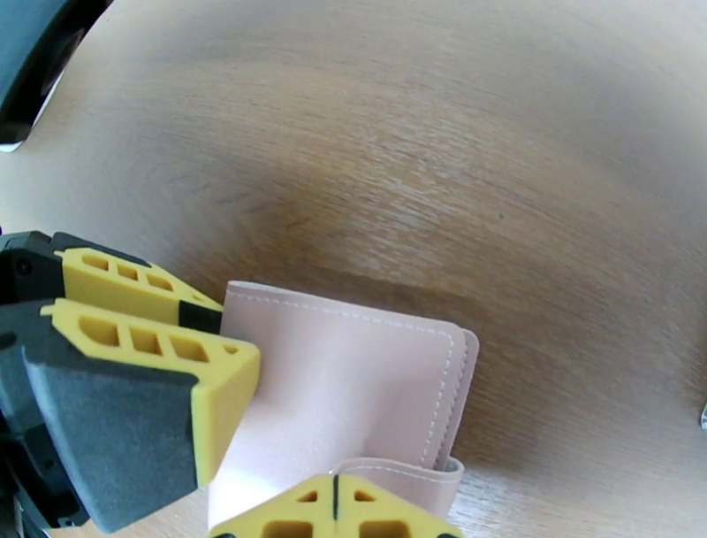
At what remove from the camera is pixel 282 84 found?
120 millimetres

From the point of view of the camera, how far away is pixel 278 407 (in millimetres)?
108

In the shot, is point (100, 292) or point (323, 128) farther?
point (323, 128)

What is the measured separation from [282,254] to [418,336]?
52 millimetres

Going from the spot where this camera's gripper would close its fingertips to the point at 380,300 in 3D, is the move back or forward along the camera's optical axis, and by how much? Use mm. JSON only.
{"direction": "forward", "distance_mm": 24}

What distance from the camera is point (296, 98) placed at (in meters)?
0.119

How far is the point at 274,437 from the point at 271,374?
0.81 inches

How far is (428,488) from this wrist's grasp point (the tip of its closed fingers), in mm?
23

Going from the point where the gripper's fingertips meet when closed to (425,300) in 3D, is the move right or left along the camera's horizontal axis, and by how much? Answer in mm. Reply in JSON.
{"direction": "right", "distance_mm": 21}

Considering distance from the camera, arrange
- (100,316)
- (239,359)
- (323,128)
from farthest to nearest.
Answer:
(323,128)
(239,359)
(100,316)

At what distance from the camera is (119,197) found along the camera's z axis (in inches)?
5.45

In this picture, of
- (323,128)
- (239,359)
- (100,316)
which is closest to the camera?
(100,316)

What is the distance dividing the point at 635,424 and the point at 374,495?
99 millimetres

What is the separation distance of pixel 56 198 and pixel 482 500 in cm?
24.7

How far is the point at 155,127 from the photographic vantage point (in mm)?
133

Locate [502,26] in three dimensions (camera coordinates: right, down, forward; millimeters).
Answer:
(58, -99, 101)

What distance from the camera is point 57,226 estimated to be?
0.151 meters

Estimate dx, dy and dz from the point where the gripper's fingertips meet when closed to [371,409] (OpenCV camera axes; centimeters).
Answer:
(0.5, -1.6, 1.2)

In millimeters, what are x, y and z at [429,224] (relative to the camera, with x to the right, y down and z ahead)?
(25, -21, 110)

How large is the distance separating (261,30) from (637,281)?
0.564ft

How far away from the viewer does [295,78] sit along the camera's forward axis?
119mm

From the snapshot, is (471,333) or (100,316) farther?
(471,333)

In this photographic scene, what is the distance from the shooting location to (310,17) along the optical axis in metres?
0.117

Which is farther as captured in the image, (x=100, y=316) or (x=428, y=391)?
(x=428, y=391)

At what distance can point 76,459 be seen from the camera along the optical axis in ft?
0.181

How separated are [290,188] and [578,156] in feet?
0.323

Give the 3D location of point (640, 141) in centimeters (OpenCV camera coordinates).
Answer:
(10.6, -5.5, 9.1)
